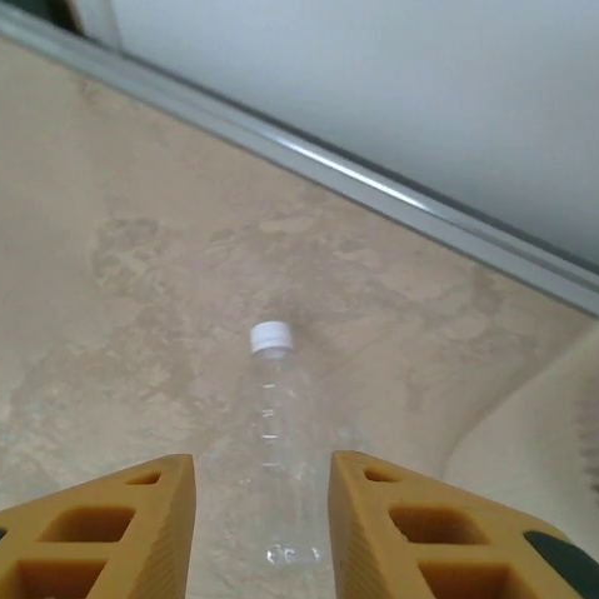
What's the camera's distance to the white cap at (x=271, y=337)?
About 35.9 cm.
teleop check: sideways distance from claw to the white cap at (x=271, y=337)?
Right: 0.5 cm.
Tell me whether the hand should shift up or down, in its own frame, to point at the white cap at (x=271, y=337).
Down.
